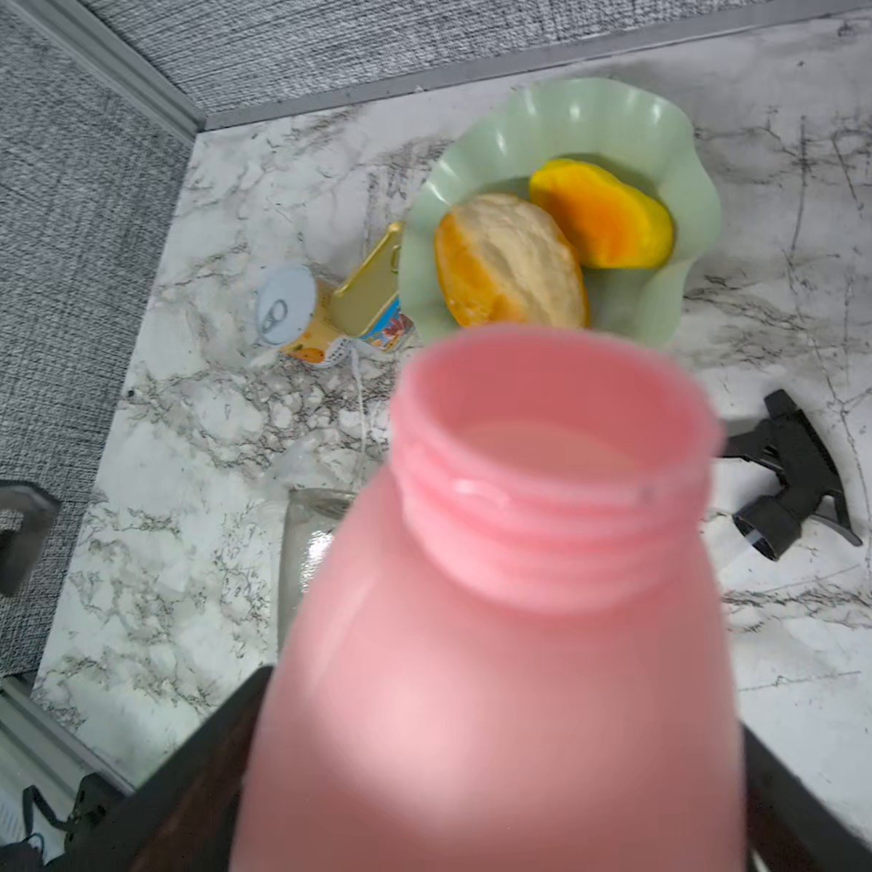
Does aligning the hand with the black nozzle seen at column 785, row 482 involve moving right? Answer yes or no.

Yes

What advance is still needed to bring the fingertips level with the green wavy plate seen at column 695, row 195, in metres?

About 0.284 metres along the axis.

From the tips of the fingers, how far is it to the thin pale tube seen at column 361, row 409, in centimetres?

38.6 centimetres in a straight line.

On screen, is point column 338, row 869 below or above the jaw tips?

In the image, point column 338, row 869 is below the jaw tips.

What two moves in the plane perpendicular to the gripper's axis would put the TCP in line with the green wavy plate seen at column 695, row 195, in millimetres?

Shift 139 millimetres to the right and 70 millimetres up.

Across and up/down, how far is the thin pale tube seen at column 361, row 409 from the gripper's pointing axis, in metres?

In the tool frame, pointing the fingers straight at the thin pale tube seen at column 361, row 409 calls for a shift of 0.113 metres to the left and 0.105 metres down.

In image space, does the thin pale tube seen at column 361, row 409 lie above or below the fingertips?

The thin pale tube seen at column 361, row 409 appears above the fingertips in the image.

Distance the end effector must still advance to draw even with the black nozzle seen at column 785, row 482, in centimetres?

19.4 centimetres or so.

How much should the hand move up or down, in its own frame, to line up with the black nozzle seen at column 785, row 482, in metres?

In the gripper's frame, the vertical correction needed to align with the black nozzle seen at column 785, row 482 is 0.077 metres down.

